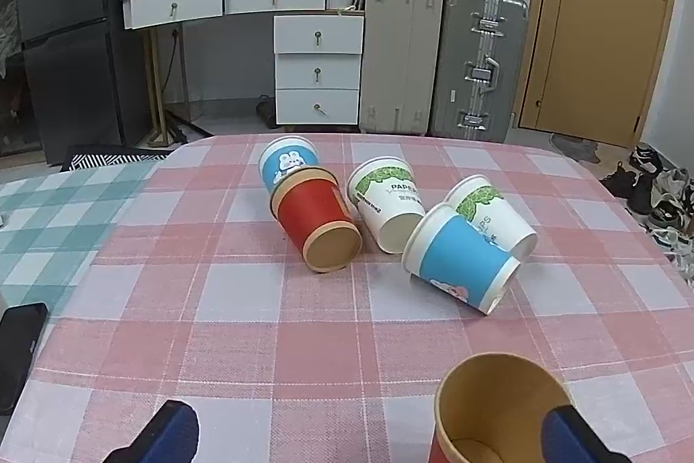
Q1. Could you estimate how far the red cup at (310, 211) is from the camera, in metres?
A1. 0.369 m

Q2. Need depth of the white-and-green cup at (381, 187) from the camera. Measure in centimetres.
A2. 40.5 cm

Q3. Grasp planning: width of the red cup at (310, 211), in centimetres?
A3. 6.1 cm

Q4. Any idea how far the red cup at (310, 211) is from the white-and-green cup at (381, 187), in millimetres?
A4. 81 mm

